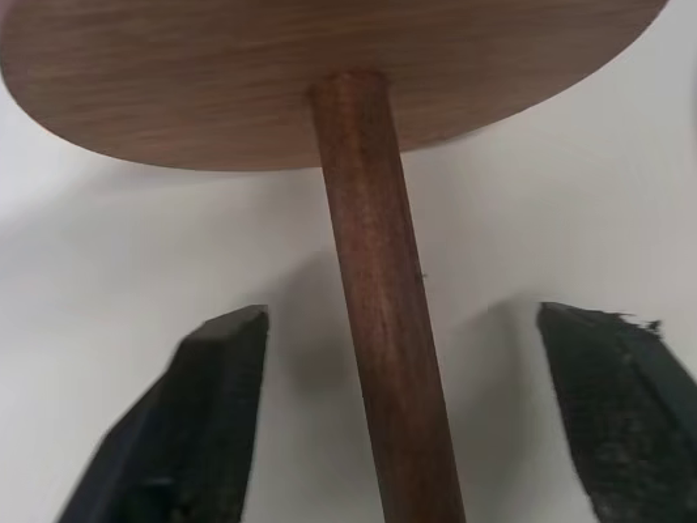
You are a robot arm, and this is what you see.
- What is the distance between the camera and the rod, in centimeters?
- 7.9 cm.
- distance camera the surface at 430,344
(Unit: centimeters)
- 8.1 cm.
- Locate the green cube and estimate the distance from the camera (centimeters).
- No green cube in this image.
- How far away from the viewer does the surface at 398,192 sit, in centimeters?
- 8.5 cm.
